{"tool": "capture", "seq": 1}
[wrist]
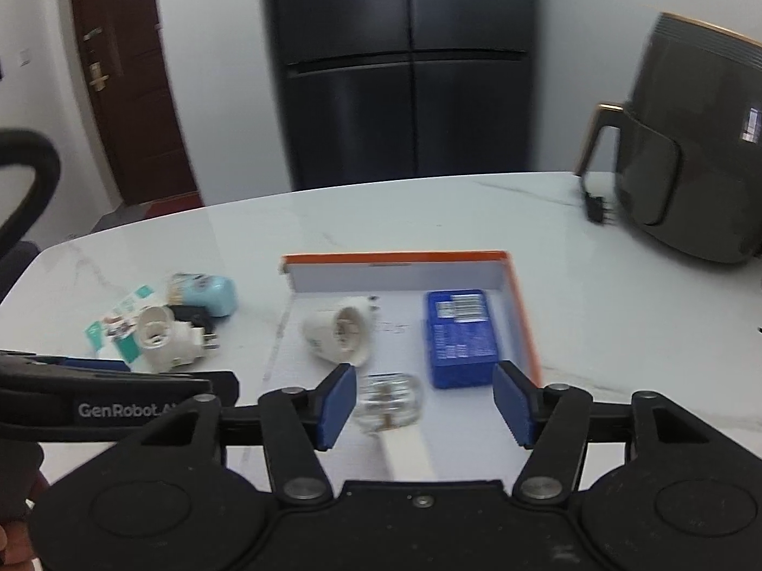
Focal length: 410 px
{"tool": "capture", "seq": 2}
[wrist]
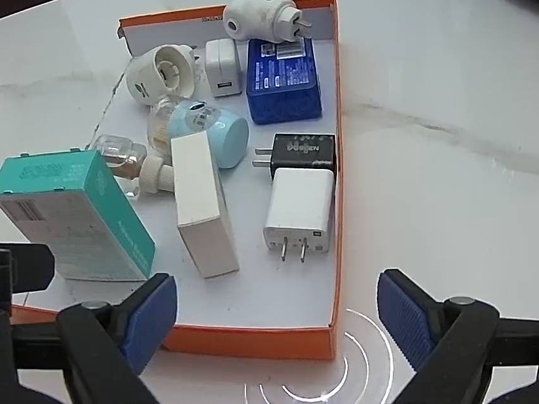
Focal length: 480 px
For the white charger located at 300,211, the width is 41 mm.
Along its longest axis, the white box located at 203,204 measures 94 mm.
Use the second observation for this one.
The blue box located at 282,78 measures 58 mm across.
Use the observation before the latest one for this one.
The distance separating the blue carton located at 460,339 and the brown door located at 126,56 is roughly 2459 mm.
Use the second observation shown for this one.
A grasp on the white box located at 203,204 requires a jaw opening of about 29 mm.
